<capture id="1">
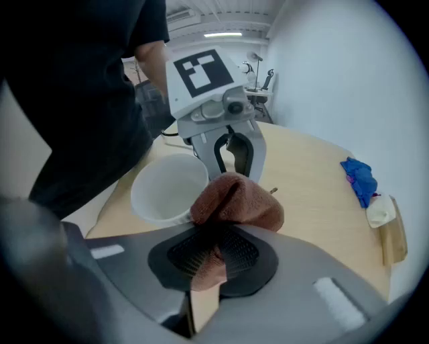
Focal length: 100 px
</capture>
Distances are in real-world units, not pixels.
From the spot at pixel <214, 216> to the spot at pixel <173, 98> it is 125 mm.
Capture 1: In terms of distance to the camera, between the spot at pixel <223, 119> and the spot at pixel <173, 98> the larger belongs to the spot at pixel <223, 119>.
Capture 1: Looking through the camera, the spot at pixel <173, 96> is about 84 mm away.
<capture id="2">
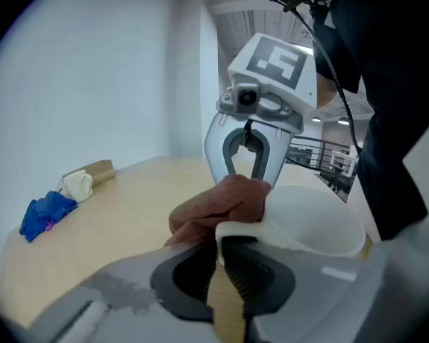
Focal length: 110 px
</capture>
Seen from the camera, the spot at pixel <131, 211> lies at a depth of 212 mm.
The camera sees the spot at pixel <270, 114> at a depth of 109 mm.
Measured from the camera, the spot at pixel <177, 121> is 918 mm away.
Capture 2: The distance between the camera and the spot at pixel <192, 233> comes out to 84 mm.
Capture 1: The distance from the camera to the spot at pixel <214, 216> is 97 mm.
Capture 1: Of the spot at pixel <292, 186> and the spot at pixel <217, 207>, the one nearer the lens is the spot at pixel <217, 207>.
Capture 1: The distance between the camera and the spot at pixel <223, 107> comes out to 104 mm.
